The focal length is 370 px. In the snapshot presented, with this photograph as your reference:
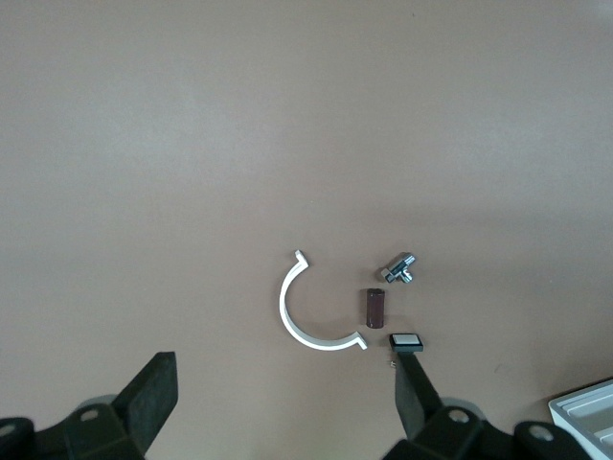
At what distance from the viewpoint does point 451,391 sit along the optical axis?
2.154ft

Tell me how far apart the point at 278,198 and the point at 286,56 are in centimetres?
21.7

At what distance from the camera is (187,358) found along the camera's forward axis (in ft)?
2.105

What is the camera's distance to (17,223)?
1.965 feet

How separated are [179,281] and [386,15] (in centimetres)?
52.8

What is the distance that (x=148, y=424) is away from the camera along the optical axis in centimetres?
12.9

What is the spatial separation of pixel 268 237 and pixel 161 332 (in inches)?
9.81

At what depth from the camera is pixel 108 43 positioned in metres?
0.554

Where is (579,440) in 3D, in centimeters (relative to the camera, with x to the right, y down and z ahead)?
(41.8, 31.9, 57.0)

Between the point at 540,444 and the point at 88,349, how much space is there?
0.716m

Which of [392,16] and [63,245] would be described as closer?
[392,16]

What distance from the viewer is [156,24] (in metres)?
0.550

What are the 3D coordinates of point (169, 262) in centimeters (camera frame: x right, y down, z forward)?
(-23.2, 4.6, 61.2)

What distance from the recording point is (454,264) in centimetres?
61.8

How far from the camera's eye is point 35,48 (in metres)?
0.554

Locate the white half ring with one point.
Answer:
[284,305]

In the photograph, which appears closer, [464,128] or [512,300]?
[464,128]

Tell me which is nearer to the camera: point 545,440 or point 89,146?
point 545,440
